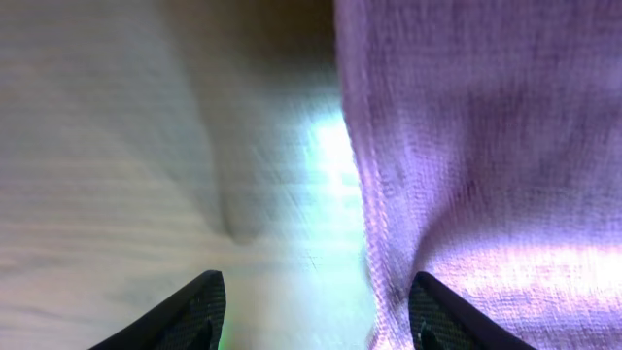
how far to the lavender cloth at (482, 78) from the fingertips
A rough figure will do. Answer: About 3 inches.
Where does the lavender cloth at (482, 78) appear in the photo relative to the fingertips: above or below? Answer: Above.
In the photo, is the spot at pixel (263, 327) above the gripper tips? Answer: No.
